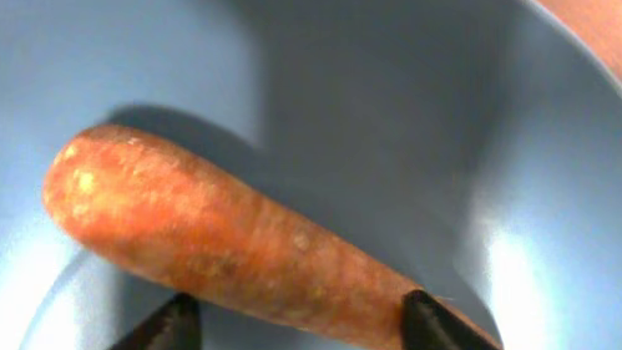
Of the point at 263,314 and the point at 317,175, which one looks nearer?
the point at 263,314

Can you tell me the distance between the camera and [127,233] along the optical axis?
76 mm

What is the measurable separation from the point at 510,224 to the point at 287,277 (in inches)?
2.68

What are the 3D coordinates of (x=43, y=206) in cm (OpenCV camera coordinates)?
(-5.8, 0.7, 8.5)

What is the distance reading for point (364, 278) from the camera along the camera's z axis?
9.6 cm

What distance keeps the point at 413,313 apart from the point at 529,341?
5.8 centimetres

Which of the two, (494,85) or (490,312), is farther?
(490,312)

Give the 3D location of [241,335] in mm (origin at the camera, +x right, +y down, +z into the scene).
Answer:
(-19, 44, 109)

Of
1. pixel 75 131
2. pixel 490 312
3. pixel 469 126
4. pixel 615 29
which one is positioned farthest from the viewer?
pixel 615 29

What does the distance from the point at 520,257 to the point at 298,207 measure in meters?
0.065

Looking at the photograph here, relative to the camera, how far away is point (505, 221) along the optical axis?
116mm

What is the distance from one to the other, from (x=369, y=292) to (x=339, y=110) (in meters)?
0.045

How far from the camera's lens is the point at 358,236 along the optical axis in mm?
119

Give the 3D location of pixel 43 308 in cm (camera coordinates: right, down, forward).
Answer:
(-6.2, 3.1, 9.2)

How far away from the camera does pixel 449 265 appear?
0.411ft

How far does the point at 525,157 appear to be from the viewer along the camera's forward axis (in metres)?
0.104

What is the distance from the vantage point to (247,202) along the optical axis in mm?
87

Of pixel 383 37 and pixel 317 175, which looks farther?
pixel 317 175

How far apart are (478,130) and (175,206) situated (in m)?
0.075

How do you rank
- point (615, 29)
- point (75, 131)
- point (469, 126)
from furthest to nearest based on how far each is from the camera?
1. point (615, 29)
2. point (469, 126)
3. point (75, 131)

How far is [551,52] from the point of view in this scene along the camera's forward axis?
85 mm

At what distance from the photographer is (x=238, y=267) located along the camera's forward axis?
8.3 centimetres

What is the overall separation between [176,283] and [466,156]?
79 mm
